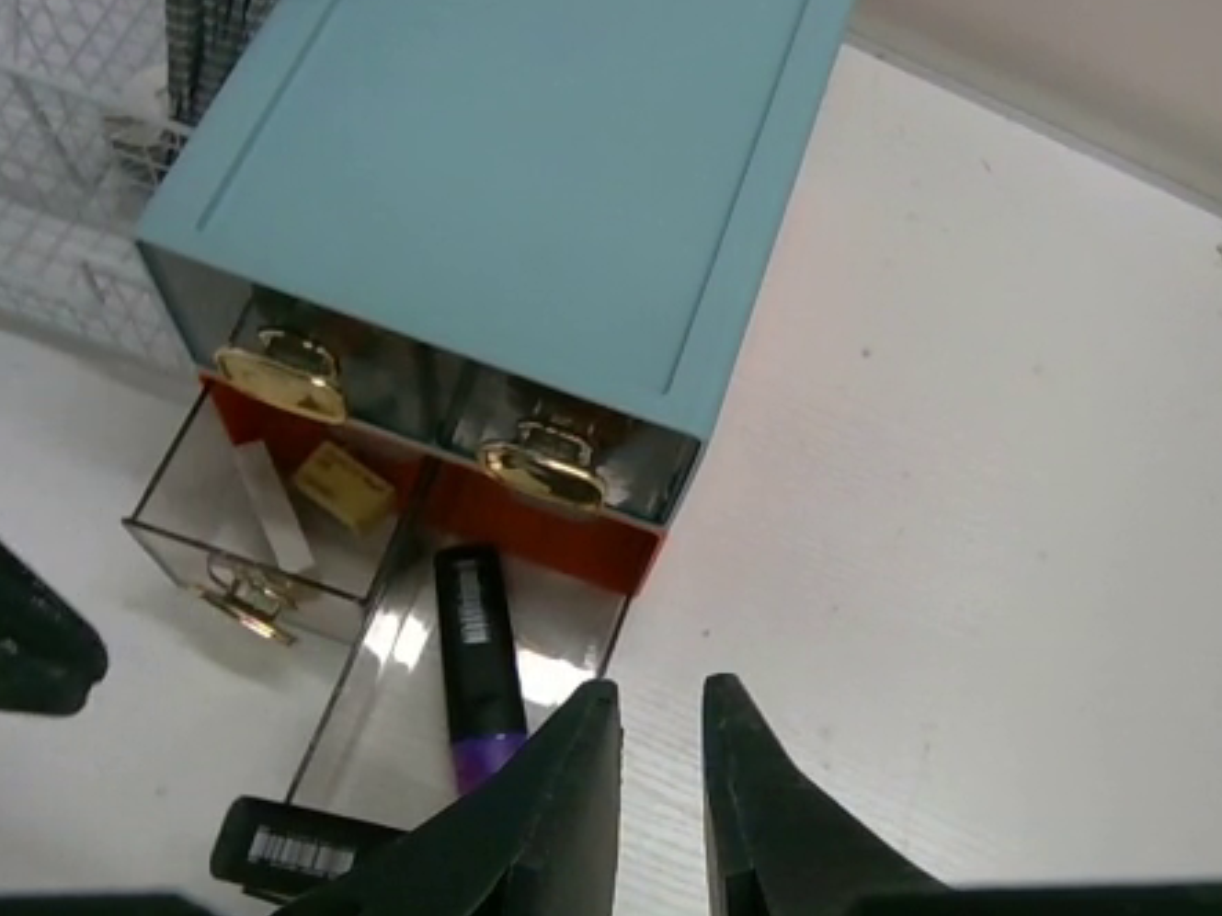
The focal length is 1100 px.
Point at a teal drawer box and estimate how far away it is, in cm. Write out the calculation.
Location: (464, 219)
Edge pixels: (251, 47), (778, 218)
Apparent span = sqrt((778 - 251)**2 + (218 - 47)**2) = 554 px
Actual span ~ 15.9 cm
Depth = focal length * actual span / apparent span = 1100 * 15.9 / 554 = 31.6 cm
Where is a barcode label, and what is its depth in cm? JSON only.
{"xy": [318, 856], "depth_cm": 31.4}
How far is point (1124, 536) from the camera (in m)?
0.486
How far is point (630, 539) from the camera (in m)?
0.397
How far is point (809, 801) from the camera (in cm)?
9.8
